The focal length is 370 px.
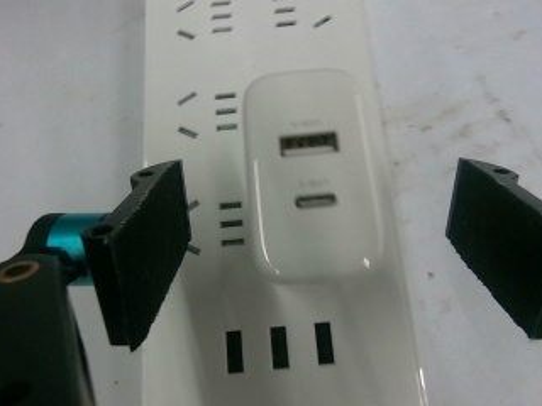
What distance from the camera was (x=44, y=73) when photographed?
18.1 cm

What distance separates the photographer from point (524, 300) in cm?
7.6

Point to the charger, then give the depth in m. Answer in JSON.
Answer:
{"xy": [315, 178], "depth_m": 0.127}

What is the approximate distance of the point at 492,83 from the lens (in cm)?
16.3

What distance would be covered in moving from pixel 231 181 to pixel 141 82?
0.273 ft

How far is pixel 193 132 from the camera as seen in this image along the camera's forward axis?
5.32 inches

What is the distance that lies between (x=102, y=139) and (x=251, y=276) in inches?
3.96

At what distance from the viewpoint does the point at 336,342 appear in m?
0.113

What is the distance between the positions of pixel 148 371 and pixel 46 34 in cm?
17.1

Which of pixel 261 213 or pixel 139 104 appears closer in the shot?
pixel 261 213

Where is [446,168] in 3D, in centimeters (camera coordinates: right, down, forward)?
(7.6, -1.5, 15.5)

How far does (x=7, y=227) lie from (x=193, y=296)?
0.100 meters

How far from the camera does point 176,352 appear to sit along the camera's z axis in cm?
11.6

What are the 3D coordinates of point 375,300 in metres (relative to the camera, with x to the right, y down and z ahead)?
(0.033, 0.031, 0.115)

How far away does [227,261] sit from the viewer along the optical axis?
122 millimetres

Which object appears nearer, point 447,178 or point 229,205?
point 229,205

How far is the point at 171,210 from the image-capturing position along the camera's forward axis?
0.096 meters

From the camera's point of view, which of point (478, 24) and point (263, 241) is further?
point (478, 24)
